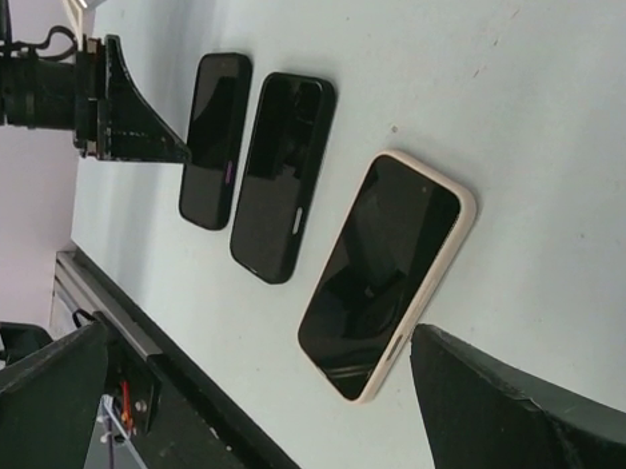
sideways move to the black phone case seen at (271,262) (mm; count right as positive): +7
end effector advance needed to reach the black phone case seen at (271,262) (mm): 172
